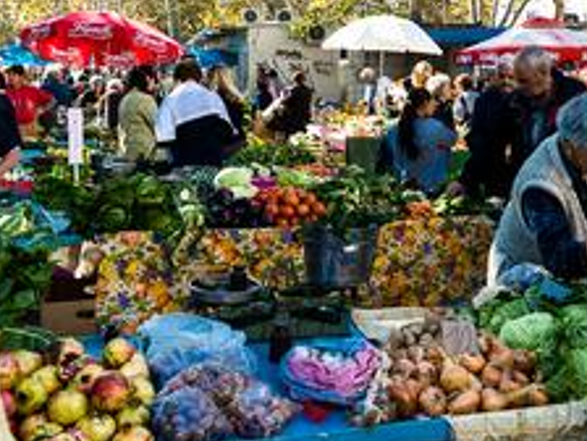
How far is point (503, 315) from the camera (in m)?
3.312
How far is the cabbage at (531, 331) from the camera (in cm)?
311.9
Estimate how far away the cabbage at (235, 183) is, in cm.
532.4
